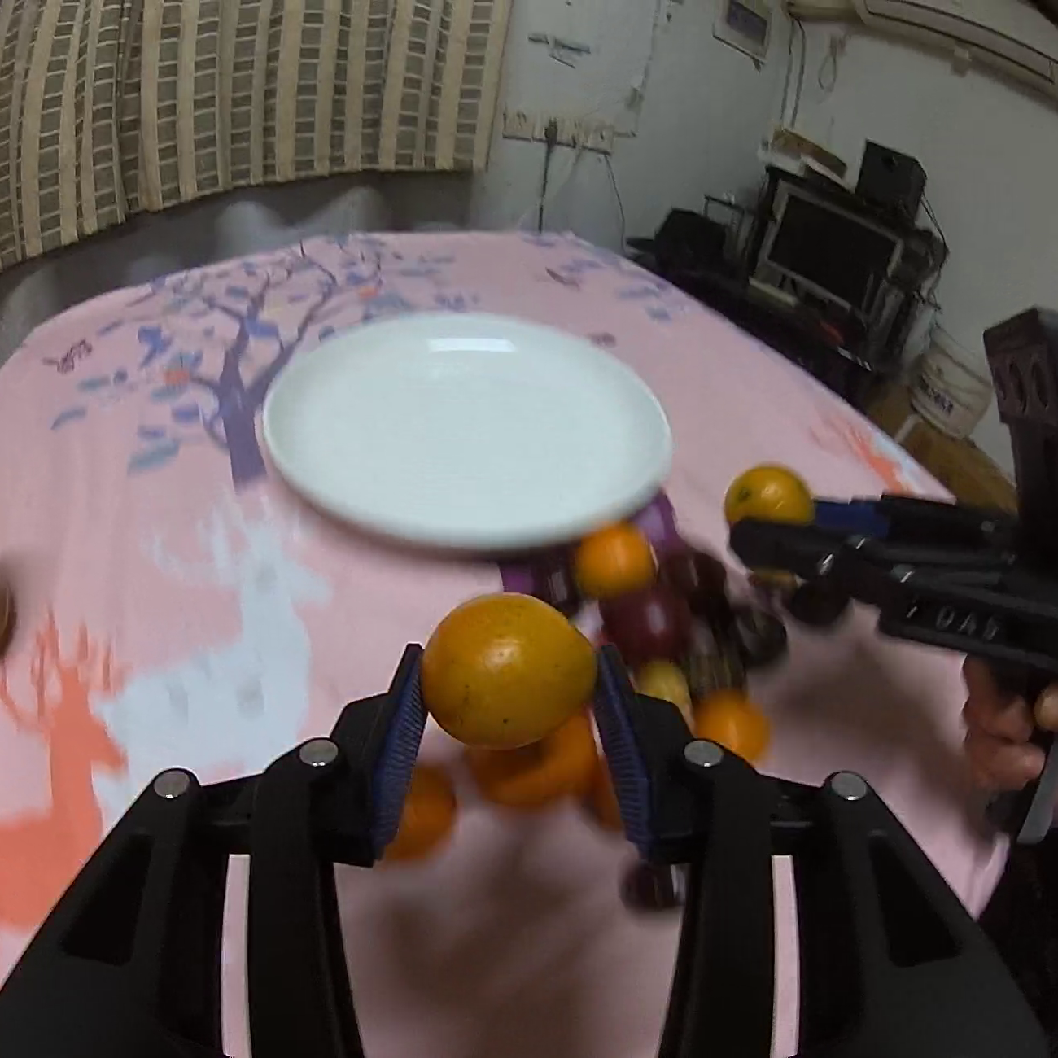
Input: Quick check: width of the orange located at (x=508, y=671)?
[A] 6.2 cm [B] 3.8 cm
Output: B
Input: Determine whether the white plate located at (x=467, y=432) or the orange located at (x=508, y=671) is closer to the camera.
[A] the white plate [B] the orange
Output: B
